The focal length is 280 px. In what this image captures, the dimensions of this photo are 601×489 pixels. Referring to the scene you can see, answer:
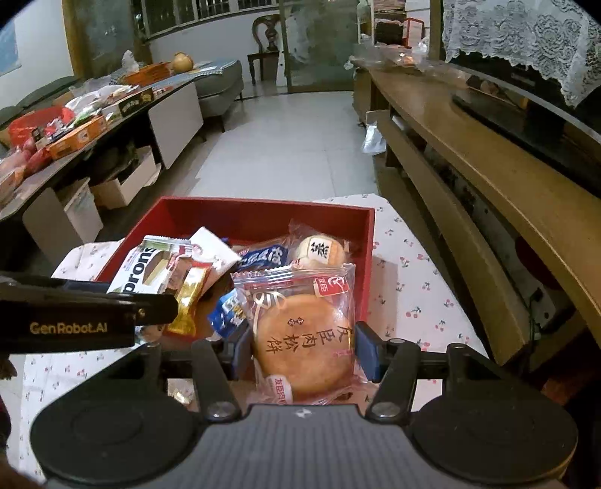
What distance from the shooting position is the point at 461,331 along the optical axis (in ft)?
0.854

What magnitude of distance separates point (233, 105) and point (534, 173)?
7.626ft

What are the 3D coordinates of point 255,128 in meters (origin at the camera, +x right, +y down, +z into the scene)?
(-0.292, -0.797, 1.533)

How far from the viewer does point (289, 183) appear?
40.59 inches

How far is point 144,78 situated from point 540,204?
191.0 centimetres

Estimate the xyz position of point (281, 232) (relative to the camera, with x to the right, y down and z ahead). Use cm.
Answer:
(-2.7, -3.6, 33.8)

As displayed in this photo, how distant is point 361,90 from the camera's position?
3.787 feet

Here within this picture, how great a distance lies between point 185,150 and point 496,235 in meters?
1.536

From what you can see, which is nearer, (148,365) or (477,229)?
(148,365)

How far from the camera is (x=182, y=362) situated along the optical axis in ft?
0.263

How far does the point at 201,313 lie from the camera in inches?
11.15

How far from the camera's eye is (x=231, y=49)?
269.2 centimetres

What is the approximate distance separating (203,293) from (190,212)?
0.426ft

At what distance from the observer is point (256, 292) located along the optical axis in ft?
0.455

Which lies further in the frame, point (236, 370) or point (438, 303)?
point (438, 303)

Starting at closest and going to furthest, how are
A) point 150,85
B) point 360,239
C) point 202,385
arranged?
point 202,385 < point 360,239 < point 150,85

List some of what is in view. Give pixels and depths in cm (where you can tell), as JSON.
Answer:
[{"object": "clear-wrapped round brown pastry", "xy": [301, 339]}, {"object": "wooden TV cabinet", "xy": [488, 181], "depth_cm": 24.3}, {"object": "pale round bun", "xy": [319, 250], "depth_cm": 28.3}, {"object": "cherry-print cloth", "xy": [413, 286], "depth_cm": 30.7}, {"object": "red box", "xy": [240, 213], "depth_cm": 33.4}]

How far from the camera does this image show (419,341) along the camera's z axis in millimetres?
259
